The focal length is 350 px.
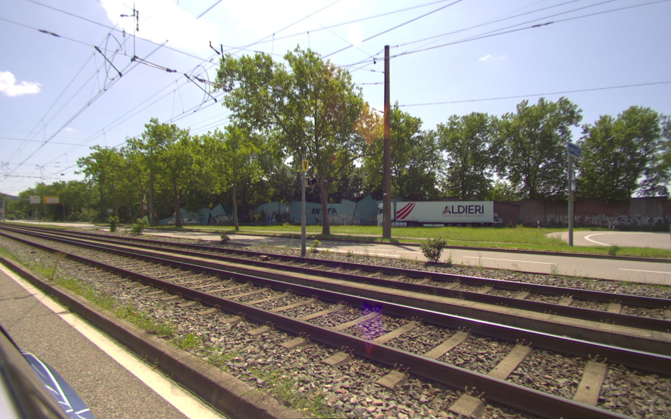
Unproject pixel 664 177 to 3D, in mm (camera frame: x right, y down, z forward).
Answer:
(46245, -4092, 48231)

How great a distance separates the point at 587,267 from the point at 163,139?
40706mm

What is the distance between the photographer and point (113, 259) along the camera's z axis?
12.6m

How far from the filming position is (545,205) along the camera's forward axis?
169 ft

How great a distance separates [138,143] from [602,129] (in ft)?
195

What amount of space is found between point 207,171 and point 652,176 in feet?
194

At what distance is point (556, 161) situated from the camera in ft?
161

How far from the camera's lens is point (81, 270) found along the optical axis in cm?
966

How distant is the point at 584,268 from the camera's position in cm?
1003

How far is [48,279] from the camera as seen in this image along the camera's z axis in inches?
292

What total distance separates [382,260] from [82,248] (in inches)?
590

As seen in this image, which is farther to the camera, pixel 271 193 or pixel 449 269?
pixel 271 193

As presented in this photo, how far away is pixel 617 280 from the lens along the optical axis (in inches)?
279

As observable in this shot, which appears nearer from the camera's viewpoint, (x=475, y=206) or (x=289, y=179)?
(x=475, y=206)

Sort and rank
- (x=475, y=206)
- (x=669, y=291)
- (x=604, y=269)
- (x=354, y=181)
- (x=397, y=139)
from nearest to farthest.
(x=669, y=291), (x=604, y=269), (x=397, y=139), (x=475, y=206), (x=354, y=181)

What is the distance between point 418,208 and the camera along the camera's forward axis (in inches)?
2038

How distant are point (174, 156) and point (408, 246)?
28.5m

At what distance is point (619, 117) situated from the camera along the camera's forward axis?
47.3m

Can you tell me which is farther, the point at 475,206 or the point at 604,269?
the point at 475,206

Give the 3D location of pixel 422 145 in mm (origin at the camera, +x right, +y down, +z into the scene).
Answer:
(15568, -10340, 58866)

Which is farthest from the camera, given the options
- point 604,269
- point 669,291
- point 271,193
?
point 271,193

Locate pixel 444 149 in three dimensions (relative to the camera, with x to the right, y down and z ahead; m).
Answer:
(18.41, -9.19, 56.03)

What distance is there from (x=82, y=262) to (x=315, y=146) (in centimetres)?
1647
